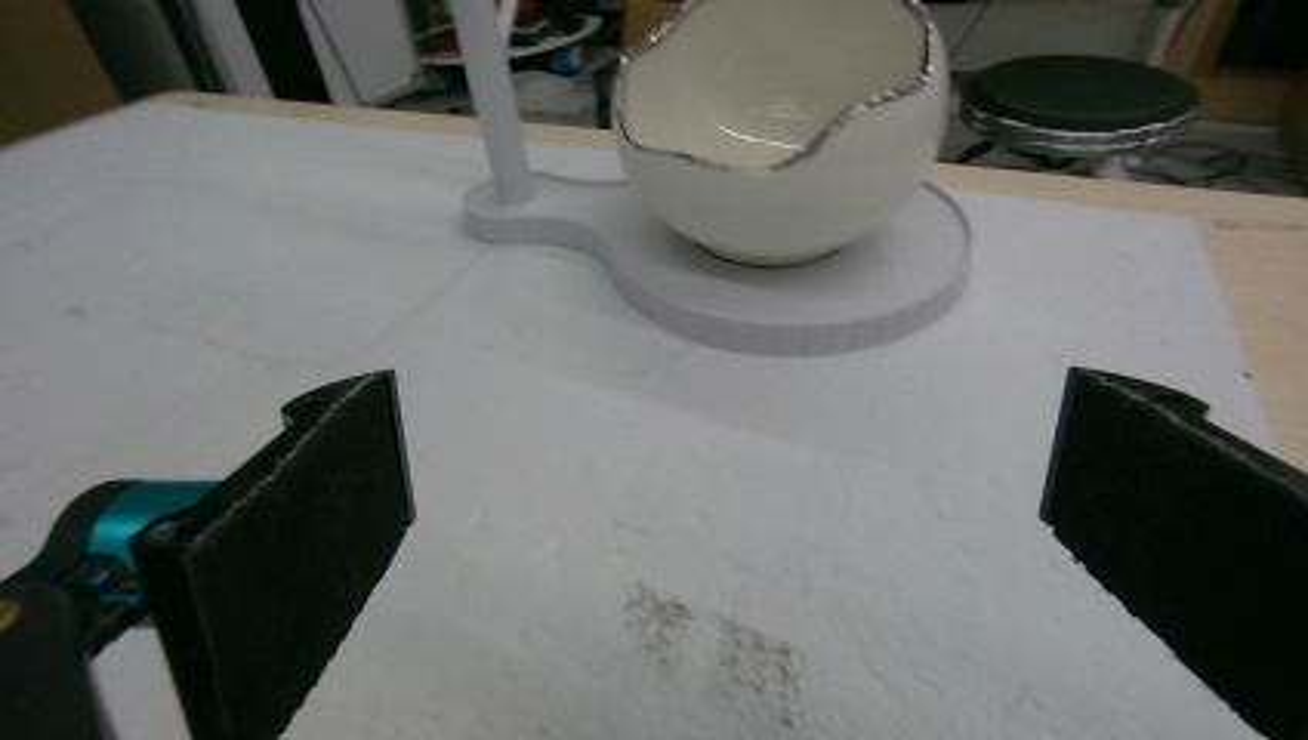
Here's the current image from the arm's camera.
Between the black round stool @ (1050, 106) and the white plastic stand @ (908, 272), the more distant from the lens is the black round stool.
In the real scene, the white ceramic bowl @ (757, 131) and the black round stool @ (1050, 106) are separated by 32.8 inches, point to point.
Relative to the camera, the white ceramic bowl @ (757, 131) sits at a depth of 12.8 inches.
